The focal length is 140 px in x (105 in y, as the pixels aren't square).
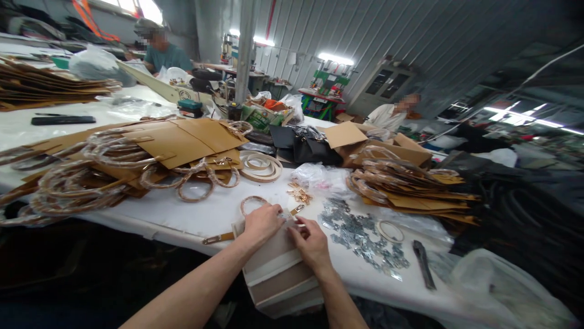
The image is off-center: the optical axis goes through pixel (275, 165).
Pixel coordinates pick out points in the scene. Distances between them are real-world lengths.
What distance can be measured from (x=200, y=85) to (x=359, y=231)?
1.25 meters

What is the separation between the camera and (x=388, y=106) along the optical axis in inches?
80.00

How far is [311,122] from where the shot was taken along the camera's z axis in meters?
1.48

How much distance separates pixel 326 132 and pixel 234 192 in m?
0.67

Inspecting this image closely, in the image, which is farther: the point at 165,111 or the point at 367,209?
the point at 165,111

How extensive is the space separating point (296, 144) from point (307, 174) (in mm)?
223

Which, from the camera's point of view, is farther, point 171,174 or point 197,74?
point 197,74

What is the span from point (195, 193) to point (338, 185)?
0.51 meters

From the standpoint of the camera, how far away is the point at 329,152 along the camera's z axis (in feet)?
2.33

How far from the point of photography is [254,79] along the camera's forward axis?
3858 mm

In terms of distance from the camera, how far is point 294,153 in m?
0.70

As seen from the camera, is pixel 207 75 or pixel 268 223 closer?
pixel 268 223

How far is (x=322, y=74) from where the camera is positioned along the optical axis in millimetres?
3038

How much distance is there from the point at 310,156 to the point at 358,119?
3348 mm

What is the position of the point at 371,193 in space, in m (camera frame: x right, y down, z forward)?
(0.328, 0.127, 0.491)

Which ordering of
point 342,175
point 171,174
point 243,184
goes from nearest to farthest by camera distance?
point 171,174
point 243,184
point 342,175

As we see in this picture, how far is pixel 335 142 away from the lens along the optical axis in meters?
0.68

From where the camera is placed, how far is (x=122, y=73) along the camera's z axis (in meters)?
1.04

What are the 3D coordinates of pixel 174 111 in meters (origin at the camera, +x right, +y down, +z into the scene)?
(-0.632, -0.453, 0.901)

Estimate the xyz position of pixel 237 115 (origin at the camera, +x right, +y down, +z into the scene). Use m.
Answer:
(-0.207, -0.366, 0.784)

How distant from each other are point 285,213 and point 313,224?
0.10m

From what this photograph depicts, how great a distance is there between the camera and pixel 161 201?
40.6cm

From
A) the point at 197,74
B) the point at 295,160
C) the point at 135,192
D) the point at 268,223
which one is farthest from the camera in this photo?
the point at 197,74
